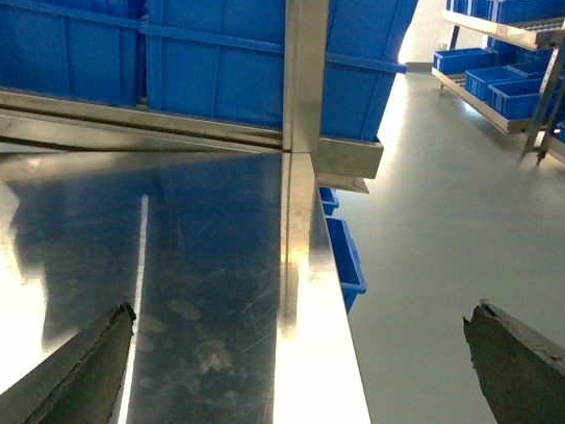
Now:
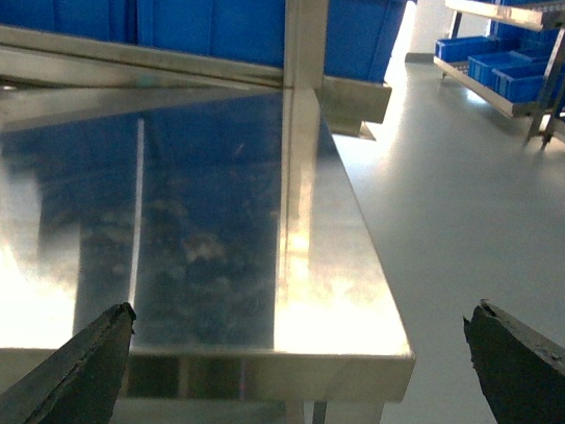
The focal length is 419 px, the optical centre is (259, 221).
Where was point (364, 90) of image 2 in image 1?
[358, 148]
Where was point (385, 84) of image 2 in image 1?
[377, 144]
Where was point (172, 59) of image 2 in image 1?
[179, 123]
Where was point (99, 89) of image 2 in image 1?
[111, 152]
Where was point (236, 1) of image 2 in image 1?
[239, 70]
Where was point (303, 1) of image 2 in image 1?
[300, 78]
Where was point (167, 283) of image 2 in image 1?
[184, 398]
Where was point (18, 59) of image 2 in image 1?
[37, 126]
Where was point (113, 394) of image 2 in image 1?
on the gripper
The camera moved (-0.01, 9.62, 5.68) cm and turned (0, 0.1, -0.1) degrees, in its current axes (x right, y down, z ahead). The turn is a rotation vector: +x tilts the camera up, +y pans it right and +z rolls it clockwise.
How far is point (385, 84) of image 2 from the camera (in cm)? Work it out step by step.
In image 1: (377, 144)
Lens distortion: small
With the camera's turn undone = (377, 144) rotated by (0, -0.1, 0.1) degrees = (376, 144)
Shift in y = 144 - 84 = 60 px
Pixels from centre = 144 - 221 = -77 px
Depth = (focal length · move down - pixels from centre · move ahead) / shift = (419 · 9.62 - (-77) · 5.68) / 60 = (4030.78 - (-437.36)) / 60 = 4468.14 / 60 = 74.5 cm
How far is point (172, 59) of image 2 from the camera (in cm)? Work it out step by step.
In image 1: (179, 123)
Lens distortion: small
With the camera's turn undone = (179, 123) rotated by (0, -0.1, 0.1) degrees = (178, 123)
Shift in y = 123 - 59 = 64 px
Pixels from centre = 123 - 221 = -98 px
Depth = (focal length · move down - pixels from centre · move ahead) / shift = (419 · 9.62 - (-98) · 5.68) / 64 = (4030.78 - (-556.64)) / 64 = 4587.42 / 64 = 71.7 cm
